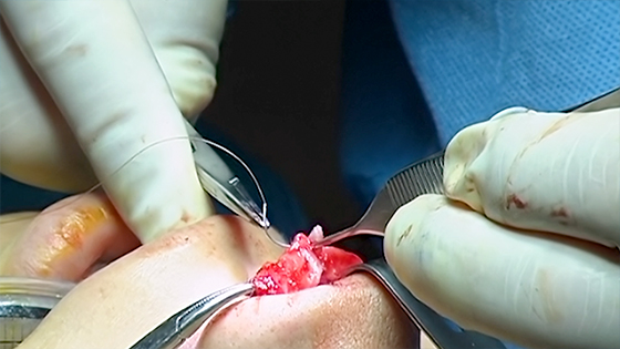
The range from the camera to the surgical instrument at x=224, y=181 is 27.2 centimeters.
